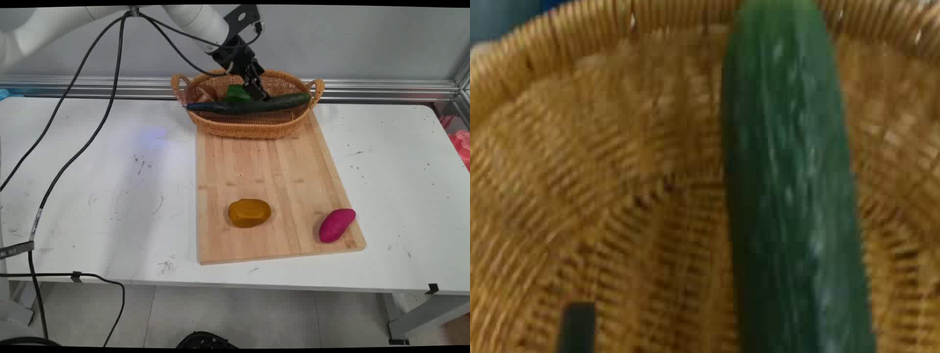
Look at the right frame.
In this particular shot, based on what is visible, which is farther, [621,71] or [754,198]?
[621,71]

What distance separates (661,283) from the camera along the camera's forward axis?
334 millimetres

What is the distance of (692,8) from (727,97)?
47 mm

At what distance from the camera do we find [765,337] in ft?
0.759

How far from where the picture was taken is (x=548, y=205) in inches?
12.98

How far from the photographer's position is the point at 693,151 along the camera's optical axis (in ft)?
1.096

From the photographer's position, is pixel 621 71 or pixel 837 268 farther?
pixel 621 71

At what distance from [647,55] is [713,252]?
0.079m

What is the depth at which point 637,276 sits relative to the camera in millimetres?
335

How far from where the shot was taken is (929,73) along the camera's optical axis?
0.942 feet

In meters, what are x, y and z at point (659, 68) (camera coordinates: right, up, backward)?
(-0.017, 0.039, -0.316)

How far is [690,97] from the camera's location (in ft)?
1.063

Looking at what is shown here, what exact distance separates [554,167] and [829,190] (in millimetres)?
123

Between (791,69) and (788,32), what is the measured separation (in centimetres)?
1.2

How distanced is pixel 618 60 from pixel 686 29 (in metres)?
0.027

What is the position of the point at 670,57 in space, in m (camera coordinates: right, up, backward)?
(-0.012, 0.043, -0.313)

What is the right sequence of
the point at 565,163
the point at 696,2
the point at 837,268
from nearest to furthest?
the point at 837,268
the point at 696,2
the point at 565,163

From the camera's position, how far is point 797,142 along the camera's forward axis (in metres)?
0.246

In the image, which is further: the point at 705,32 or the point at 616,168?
the point at 616,168

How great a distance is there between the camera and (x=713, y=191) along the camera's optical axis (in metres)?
0.336

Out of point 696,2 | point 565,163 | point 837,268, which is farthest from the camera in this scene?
point 565,163

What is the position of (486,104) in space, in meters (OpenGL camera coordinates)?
(-0.076, 0.025, -0.299)
